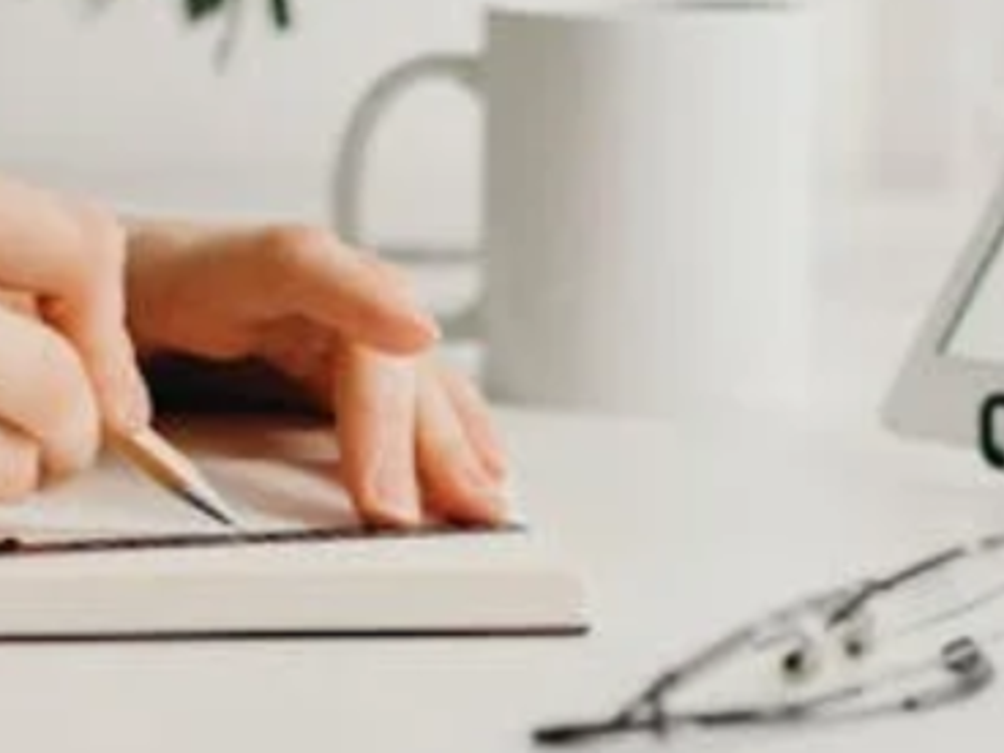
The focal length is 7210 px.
The camera sees the pen at a depth of 5 ft.
Taking depth into account, the mug handle seen at (358, 167) and the pen seen at (124, 446) are 1 ft apart.
The point at (293, 593) is at a depth of 4 ft.
The scene depth at the mug handle is 6 ft.
From the viewpoint of this photo, the spiral notebook seen at (91, 574) is 4 ft away.
From the point at (293, 593) to the point at (552, 91) it is 1 ft.
The point at (552, 91) appears at a camera distance of 5 ft.
In this image, the depth of the point at (53, 331) is roughly 4 ft.
